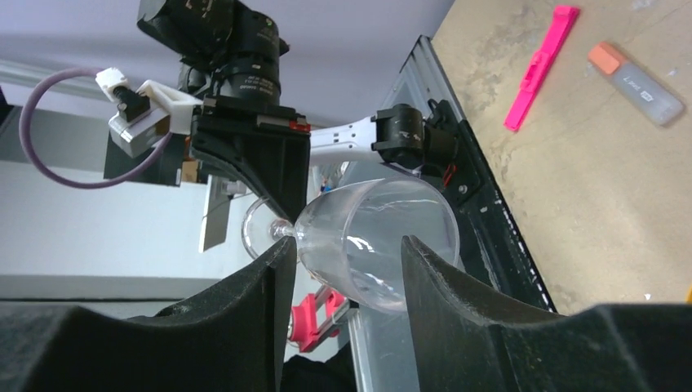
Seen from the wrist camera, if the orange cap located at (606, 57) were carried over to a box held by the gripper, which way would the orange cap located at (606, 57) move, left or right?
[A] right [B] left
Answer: [B]
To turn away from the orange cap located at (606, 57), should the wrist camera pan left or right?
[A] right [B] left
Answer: [B]
